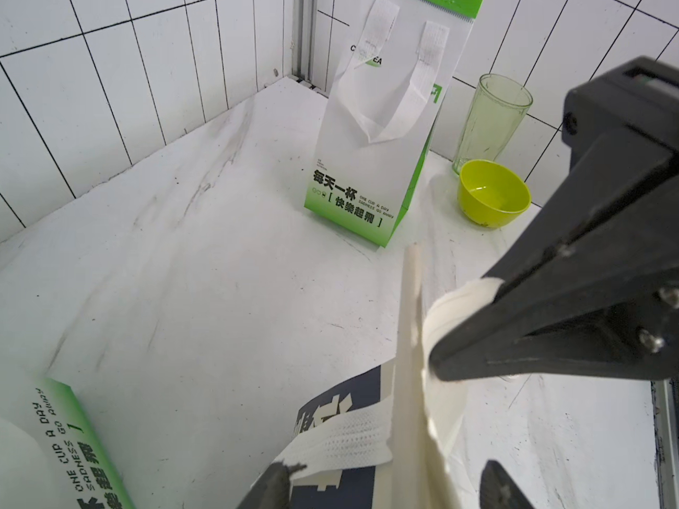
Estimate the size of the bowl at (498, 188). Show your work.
Physical size: about 11.8 cm
Edges: (466, 162), (512, 221)
Apparent size = sqrt((512 - 466)^2 + (221 - 162)^2) = 75 px
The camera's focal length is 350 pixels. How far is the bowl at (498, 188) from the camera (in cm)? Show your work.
Depth = focal length * physical size / apparent size = 350 * 11.8 / 75 = 55.1 cm
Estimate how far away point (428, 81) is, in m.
0.358
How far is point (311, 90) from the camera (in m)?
0.640
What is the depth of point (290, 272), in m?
0.406
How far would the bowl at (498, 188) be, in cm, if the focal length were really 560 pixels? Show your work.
Depth = focal length * physical size / apparent size = 560 * 11.8 / 75 = 88.1 cm
